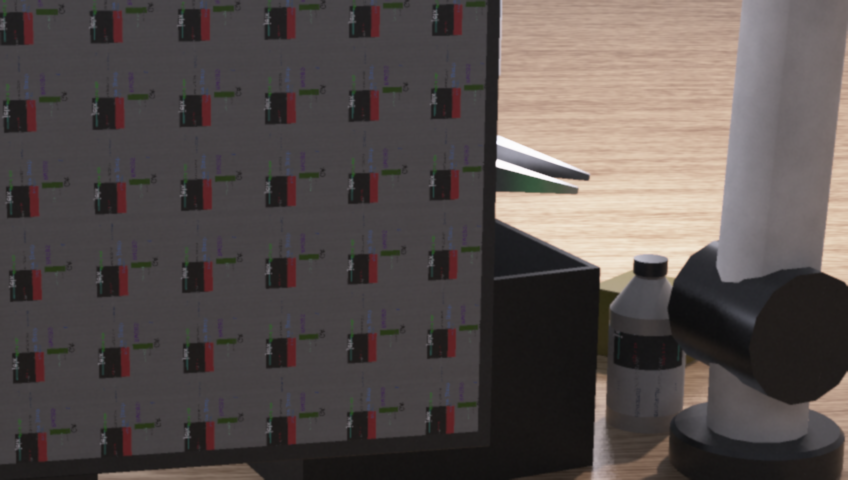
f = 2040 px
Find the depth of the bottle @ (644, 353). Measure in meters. 1.75 m.
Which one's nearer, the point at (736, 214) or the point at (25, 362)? The point at (25, 362).
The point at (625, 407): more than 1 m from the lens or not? Yes.
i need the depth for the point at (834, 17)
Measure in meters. 1.57 m.
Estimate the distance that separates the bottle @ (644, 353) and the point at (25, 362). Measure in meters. 0.63 m.
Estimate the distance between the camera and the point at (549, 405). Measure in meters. 1.65 m.
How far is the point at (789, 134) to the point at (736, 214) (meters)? 0.08 m.
